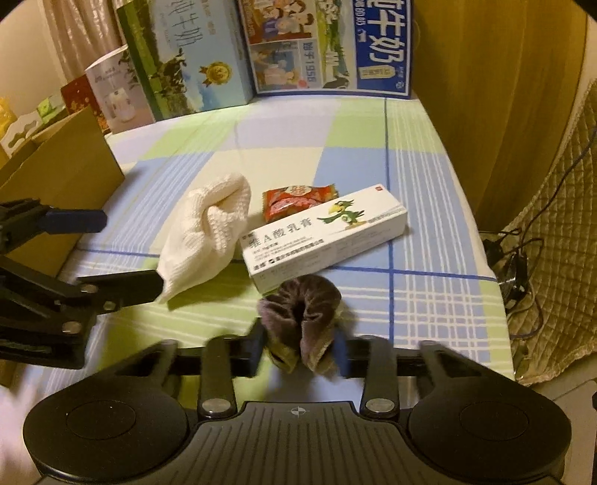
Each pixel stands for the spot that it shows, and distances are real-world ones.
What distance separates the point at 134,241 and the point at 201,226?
14.0 cm

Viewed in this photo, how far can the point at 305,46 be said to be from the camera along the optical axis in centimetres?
36.4

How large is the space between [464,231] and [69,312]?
0.277m

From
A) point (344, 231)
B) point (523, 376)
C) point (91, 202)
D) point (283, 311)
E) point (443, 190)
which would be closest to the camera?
point (283, 311)

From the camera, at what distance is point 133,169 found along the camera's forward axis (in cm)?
36.0

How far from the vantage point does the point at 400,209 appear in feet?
0.666

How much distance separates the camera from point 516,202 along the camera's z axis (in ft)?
2.024

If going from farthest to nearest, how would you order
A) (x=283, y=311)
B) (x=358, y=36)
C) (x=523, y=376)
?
(x=523, y=376) > (x=358, y=36) > (x=283, y=311)

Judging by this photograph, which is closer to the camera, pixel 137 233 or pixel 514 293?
pixel 137 233

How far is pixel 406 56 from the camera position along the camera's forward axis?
33.5 cm

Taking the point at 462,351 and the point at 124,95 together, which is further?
the point at 124,95

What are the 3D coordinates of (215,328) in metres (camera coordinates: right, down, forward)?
(-0.060, 0.051, 0.192)

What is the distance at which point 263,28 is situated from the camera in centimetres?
34.6

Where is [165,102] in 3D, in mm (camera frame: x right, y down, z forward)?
(-257, -301, 435)

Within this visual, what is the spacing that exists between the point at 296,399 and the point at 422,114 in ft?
1.365

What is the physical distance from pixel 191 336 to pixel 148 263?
3.76 inches

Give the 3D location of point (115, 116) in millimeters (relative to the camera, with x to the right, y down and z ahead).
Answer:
(-394, -308, 453)

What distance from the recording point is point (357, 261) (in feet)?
0.696

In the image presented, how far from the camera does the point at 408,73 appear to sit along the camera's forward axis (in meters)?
0.357

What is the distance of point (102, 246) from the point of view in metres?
0.266

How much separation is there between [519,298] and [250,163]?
1.727 ft

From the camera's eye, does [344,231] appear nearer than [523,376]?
Yes

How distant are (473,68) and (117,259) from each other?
2.243ft
